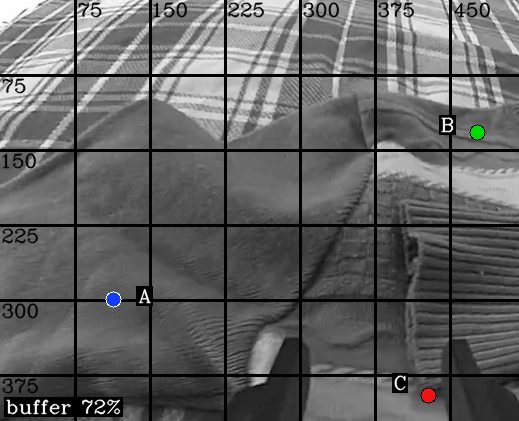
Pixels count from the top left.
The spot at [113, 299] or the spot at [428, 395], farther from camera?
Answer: The spot at [113, 299].
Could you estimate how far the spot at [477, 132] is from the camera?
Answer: 0.240 metres.
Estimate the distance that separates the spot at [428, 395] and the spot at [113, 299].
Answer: 0.112 metres.
